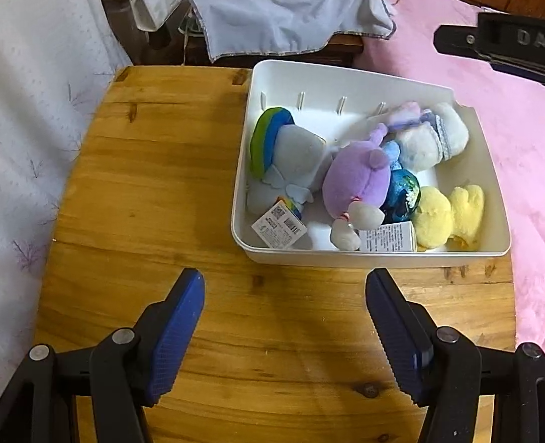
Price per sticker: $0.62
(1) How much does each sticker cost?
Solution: $0.62
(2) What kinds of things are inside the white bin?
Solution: Plush toys and small boxes
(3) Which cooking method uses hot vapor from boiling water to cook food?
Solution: Steaming
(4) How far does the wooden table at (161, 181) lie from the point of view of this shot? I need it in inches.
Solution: about 14.8 in
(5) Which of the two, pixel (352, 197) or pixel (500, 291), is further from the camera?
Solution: pixel (500, 291)
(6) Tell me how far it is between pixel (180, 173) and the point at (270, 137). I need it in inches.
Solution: about 5.4 in
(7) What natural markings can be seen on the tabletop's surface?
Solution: Wood grain and dark knots
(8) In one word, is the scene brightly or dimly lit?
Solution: Brightly
